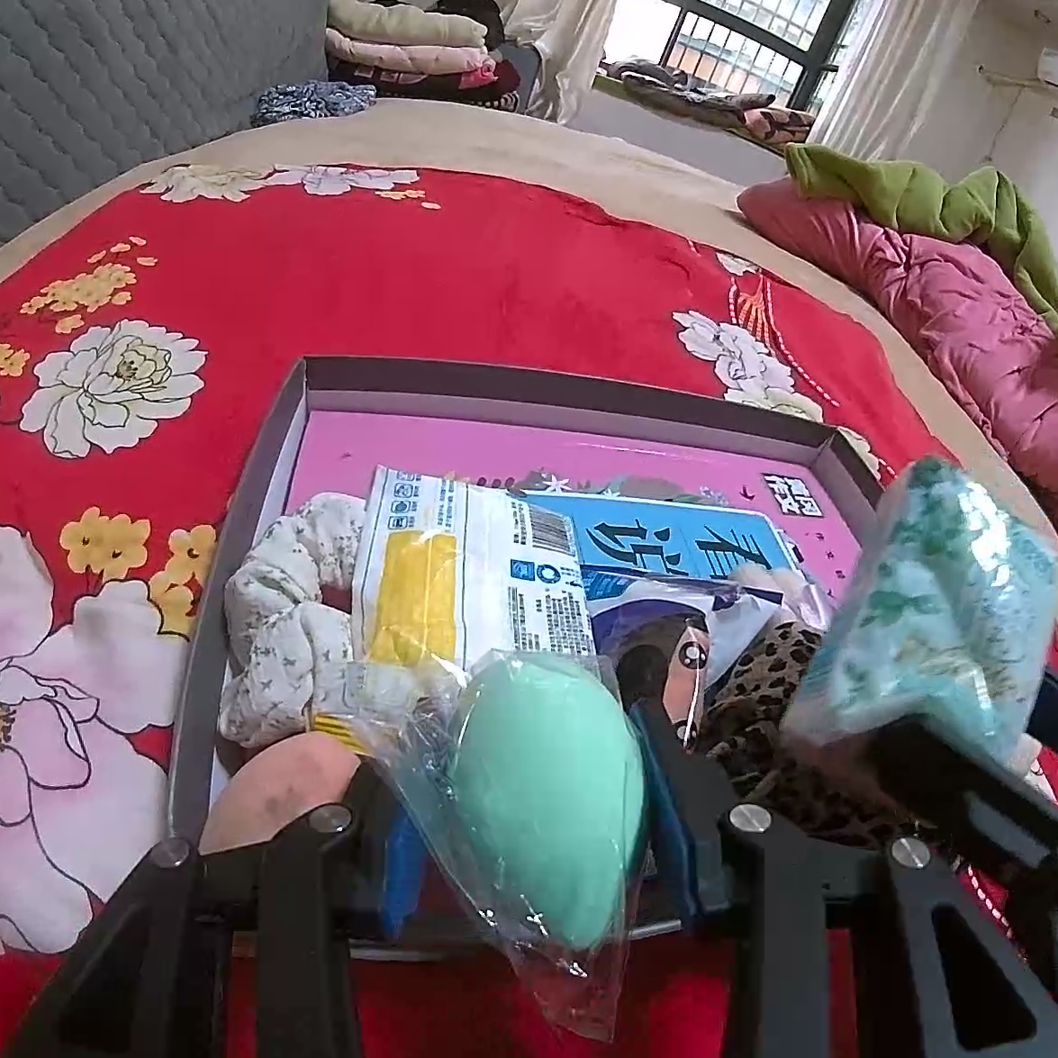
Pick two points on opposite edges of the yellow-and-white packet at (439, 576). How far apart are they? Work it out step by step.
True size ≈ 7.0 cm
Edges: (357, 560), (586, 606)
Size in the image = √((586 − 357)² + (606 − 560)²) = 234 px
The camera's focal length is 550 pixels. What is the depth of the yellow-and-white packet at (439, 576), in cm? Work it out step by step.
Distance from the camera = focal length × true size / size in the image = 550 × 7.0 / 234 = 16.5 cm
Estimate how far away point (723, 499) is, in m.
0.27
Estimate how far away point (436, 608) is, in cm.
14.1
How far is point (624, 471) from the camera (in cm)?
25.8
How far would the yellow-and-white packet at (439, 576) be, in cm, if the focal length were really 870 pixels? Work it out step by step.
Distance from the camera = focal length × true size / size in the image = 870 × 7.0 / 234 = 26.0 cm
